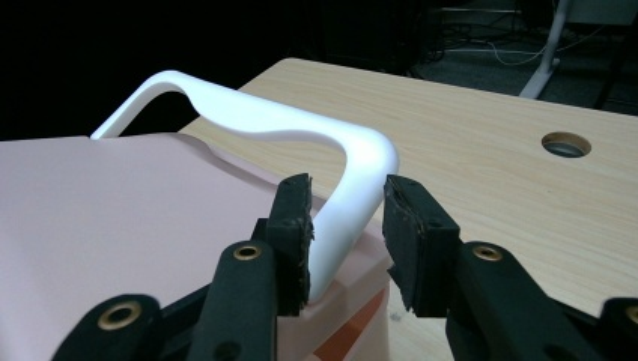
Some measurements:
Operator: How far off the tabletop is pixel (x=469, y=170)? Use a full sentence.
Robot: Measured up from the tabletop, pixel (x=469, y=170) is at 0 mm.
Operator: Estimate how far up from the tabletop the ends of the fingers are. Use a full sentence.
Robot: The fingertips are 213 mm off the tabletop.
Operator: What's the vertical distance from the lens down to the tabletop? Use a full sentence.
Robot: The lens's height over the tabletop is 297 mm.
